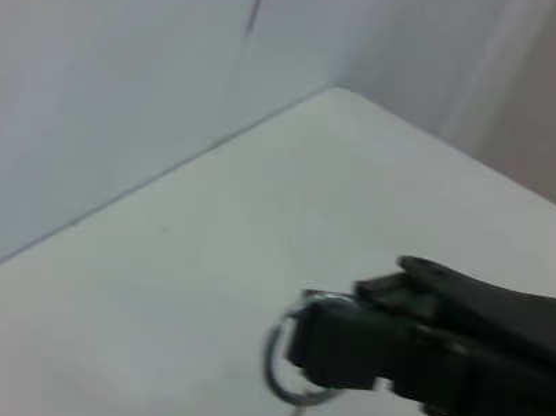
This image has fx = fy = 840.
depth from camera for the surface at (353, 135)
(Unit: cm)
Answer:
77.6 cm
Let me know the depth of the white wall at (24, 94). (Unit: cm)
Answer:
43.4 cm
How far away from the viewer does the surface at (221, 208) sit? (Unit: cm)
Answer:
62.8 cm
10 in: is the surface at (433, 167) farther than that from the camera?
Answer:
yes
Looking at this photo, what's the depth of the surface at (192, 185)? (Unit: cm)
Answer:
63.8 cm
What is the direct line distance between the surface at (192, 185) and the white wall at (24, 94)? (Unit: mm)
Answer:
219 mm
